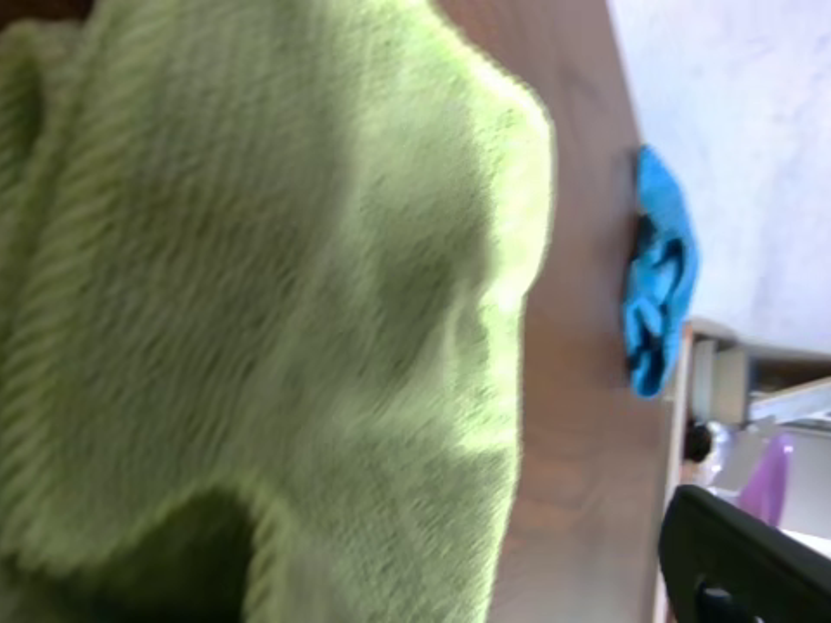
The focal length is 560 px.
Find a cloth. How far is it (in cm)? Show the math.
Position in the image: (662, 274)
Opposite edges: (648, 397), (672, 177)
Size in the image = √((672 - 648)² + (397 - 177)²) = 221 px
Real size ≈ 20.8 cm
Depth = focal length · real size / size in the image = 560 · 20.8 / 221 = 52.7 cm
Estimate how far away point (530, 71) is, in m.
0.258
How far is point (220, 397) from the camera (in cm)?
9.0
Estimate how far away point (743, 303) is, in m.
0.974
